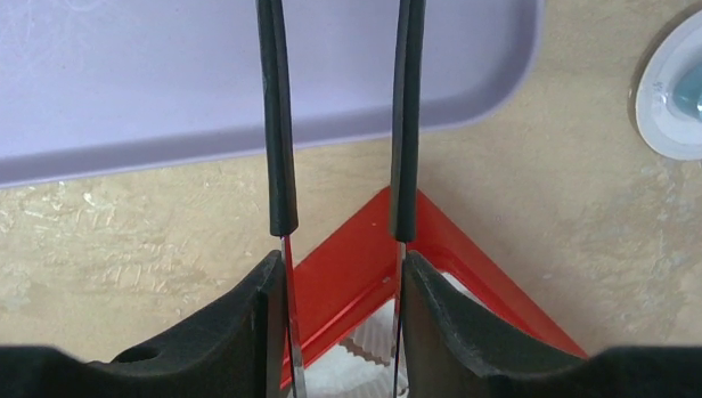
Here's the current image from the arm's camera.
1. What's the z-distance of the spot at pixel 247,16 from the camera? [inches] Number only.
7.3
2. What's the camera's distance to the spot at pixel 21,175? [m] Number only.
0.200
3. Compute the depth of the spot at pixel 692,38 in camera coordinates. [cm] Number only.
20.8
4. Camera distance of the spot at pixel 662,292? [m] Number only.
0.276
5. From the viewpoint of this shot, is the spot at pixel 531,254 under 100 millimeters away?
no
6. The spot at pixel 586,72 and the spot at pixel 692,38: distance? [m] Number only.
0.045
